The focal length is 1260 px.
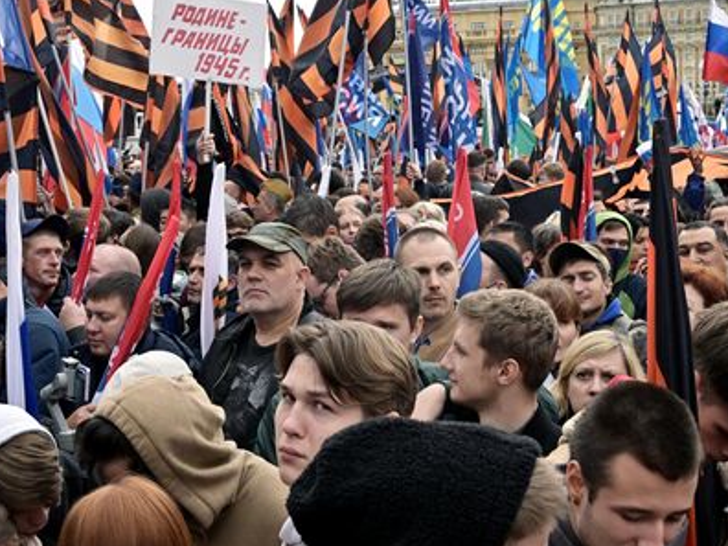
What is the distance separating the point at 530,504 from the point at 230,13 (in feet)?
26.4

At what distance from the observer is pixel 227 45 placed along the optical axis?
952cm

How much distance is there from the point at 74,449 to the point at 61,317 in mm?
2806

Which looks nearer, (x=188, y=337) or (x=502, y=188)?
(x=188, y=337)

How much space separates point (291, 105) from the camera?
12.9 metres

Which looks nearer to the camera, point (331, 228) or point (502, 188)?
point (331, 228)

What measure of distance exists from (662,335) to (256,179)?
9.36 metres

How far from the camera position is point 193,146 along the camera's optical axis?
1134 cm

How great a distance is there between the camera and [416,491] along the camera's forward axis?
69.9 inches

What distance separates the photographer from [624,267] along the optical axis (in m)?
8.16

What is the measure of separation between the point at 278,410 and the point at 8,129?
4.93 m

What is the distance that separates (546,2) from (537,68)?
1644 millimetres

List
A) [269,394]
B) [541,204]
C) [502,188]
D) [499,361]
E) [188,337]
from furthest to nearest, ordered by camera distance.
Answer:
[502,188] > [541,204] > [188,337] > [269,394] > [499,361]

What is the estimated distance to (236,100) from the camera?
13375 mm

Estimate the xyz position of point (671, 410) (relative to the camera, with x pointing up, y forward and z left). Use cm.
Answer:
(-31, 285, -70)

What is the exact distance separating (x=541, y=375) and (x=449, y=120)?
14.7 m

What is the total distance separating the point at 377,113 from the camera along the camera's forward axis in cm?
2020

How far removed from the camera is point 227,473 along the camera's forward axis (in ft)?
11.3

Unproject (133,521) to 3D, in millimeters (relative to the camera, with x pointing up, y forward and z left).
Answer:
(-559, 2864, 519)

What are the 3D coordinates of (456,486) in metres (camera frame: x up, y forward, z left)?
(-0.30, 1.79, -0.13)

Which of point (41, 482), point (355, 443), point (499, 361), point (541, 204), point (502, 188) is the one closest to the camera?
point (355, 443)

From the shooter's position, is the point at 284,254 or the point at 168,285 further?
the point at 168,285

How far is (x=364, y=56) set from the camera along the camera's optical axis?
15.4m
